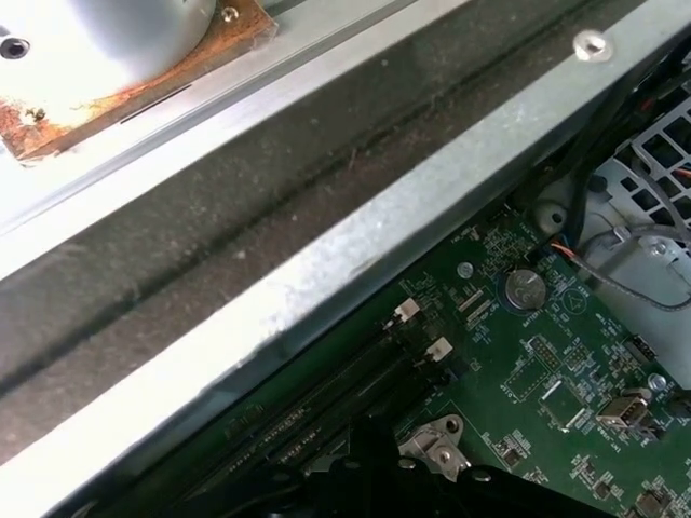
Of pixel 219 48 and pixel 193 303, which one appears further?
pixel 219 48

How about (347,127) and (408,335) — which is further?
(408,335)

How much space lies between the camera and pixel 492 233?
20.9 cm

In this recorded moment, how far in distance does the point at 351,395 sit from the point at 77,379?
15.2cm

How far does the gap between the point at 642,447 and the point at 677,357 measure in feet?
0.189

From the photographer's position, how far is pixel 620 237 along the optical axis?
0.748 feet

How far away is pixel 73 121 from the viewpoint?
21.9 cm

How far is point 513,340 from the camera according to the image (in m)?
0.194

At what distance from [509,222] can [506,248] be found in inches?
0.55

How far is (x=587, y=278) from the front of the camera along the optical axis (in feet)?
0.730

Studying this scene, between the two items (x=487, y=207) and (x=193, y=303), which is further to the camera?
(x=487, y=207)

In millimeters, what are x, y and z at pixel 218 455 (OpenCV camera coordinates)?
(-50, 76, 168)

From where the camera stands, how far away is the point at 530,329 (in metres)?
0.196

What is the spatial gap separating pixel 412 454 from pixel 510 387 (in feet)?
0.174

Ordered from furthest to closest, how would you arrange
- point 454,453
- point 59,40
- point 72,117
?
point 72,117 → point 59,40 → point 454,453

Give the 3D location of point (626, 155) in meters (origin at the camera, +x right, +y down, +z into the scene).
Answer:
(0.145, -0.056, 0.219)

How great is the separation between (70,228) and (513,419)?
22.9cm

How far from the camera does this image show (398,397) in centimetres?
17.9

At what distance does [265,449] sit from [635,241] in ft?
0.717

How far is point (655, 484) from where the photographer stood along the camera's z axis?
18.1cm

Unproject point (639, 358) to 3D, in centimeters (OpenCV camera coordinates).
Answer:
(13.6, 4.4, 19.5)

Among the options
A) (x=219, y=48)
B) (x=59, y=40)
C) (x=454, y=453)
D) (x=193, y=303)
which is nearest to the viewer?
(x=193, y=303)

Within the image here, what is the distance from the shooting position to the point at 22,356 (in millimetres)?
35
